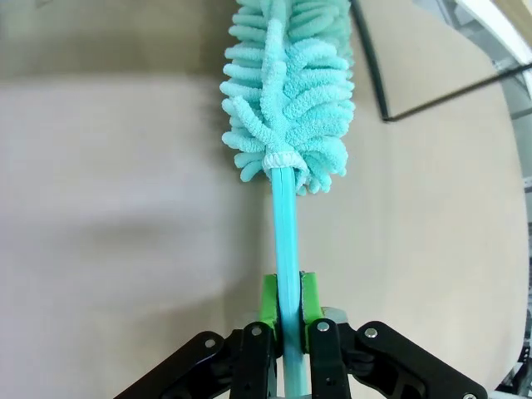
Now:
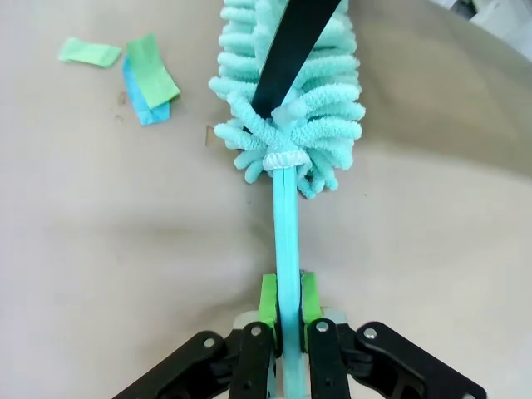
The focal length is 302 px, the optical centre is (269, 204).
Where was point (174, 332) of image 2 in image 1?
out of view
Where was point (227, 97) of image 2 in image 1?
moved
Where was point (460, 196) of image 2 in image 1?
[65, 110]
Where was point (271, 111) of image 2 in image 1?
moved
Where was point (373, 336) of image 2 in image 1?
on the gripper
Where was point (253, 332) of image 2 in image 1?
on the gripper
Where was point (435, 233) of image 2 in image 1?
[16, 160]
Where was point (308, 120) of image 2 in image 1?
moved
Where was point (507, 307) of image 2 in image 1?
[185, 271]
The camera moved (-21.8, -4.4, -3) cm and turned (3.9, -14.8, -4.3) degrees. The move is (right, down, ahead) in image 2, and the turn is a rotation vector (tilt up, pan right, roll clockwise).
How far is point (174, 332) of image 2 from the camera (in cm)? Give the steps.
In image 1: out of view, so can't triangulate
Estimated depth ~ 14.5 cm
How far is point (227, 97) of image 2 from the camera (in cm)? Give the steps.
In image 1: it moved, so can't triangulate
Estimated depth ~ 13.4 cm
